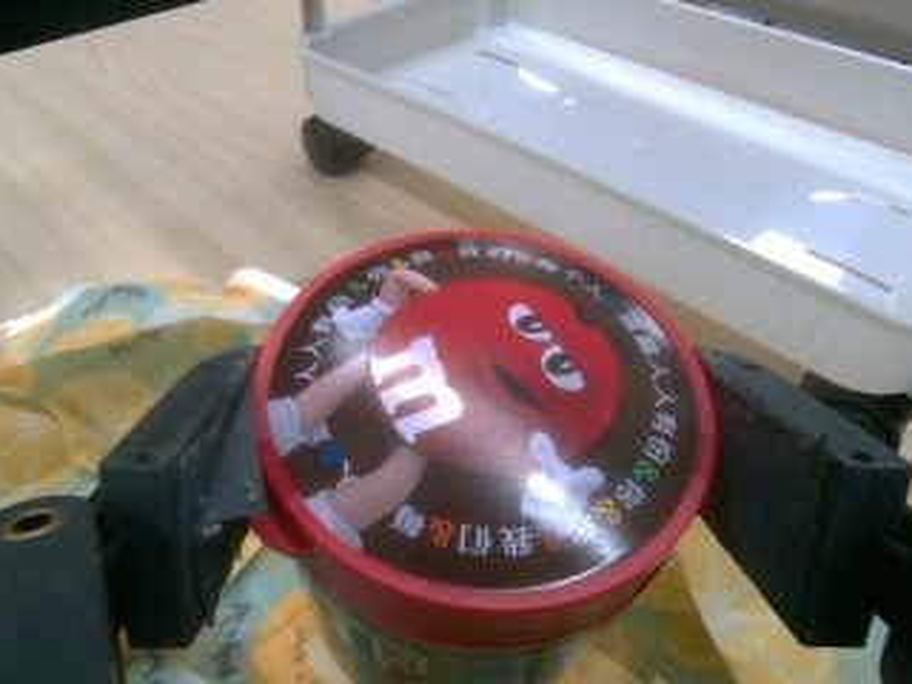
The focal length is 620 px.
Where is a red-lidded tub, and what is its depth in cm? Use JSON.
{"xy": [485, 414], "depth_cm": 8.0}
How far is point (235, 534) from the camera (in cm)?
7.9
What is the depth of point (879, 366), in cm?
20.1
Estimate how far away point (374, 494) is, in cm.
7.3
